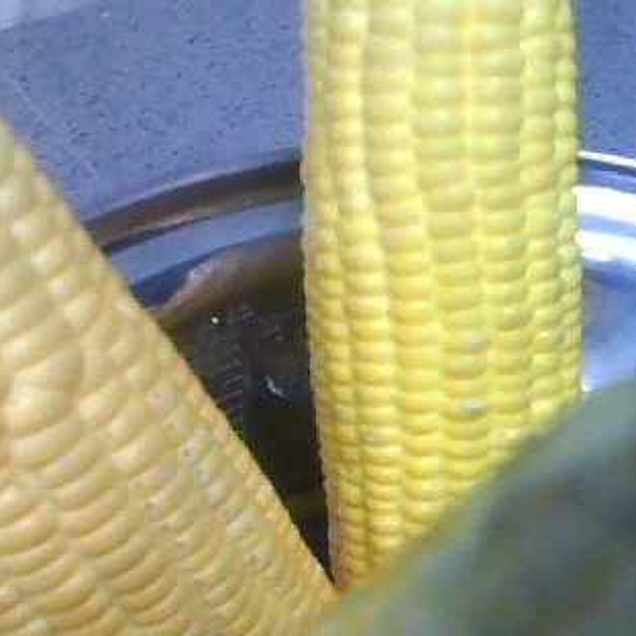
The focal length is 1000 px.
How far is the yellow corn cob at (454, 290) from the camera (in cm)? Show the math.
True span ~ 4.1 cm
Edges: (309, 293), (580, 288)
Span in the image = sqrt((580 - 309)**2 + (293 - 288)**2) = 271 px
Depth = focal length * true span / span in the image = 1000 * 4.1 / 271 = 15.1 cm
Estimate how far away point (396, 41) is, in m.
0.130
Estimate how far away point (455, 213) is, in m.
0.137
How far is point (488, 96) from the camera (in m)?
0.133
